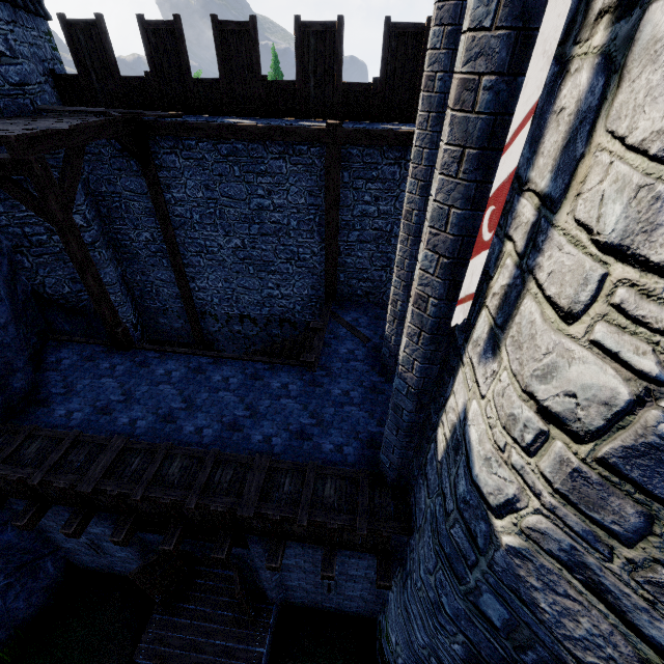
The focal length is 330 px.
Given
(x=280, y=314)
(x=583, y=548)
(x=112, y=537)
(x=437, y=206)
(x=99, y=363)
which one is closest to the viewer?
(x=583, y=548)

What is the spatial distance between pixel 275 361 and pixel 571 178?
747 centimetres

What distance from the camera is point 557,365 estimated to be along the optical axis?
6.64 ft

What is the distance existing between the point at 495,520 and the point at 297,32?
1030 cm

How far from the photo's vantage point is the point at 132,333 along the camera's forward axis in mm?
11367

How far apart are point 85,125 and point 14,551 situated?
9997 millimetres

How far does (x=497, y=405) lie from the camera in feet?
8.92

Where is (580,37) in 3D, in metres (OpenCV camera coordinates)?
(1.52, -1.80, 2.04)

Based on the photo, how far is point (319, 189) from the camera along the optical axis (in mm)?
9094

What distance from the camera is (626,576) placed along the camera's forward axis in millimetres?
2010

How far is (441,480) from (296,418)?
3882 mm

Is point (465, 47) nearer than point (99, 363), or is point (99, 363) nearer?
point (465, 47)

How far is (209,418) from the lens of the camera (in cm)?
732

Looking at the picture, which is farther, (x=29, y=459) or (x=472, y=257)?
(x=29, y=459)

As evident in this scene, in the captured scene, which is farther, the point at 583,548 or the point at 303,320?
the point at 303,320

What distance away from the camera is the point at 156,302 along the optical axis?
1234 centimetres

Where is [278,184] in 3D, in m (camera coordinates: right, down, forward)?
(-1.47, -4.07, 9.15)

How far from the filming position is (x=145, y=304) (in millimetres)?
12469

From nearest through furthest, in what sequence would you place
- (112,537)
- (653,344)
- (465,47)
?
(653,344), (465,47), (112,537)

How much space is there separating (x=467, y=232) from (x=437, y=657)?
5976mm

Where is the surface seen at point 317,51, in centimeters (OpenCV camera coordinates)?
(-34, -682, 807)

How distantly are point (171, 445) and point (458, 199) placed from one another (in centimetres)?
675

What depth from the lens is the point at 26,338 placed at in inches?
313
